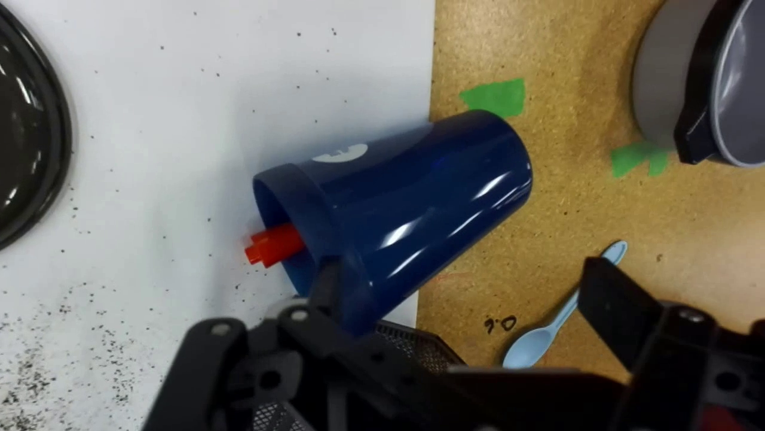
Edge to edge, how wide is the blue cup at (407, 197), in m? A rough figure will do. 0.07 meters
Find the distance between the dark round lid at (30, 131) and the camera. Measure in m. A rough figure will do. 0.17 meters
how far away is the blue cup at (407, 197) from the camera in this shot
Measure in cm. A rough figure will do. 18 centimeters
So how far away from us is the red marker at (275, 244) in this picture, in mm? 199 millimeters
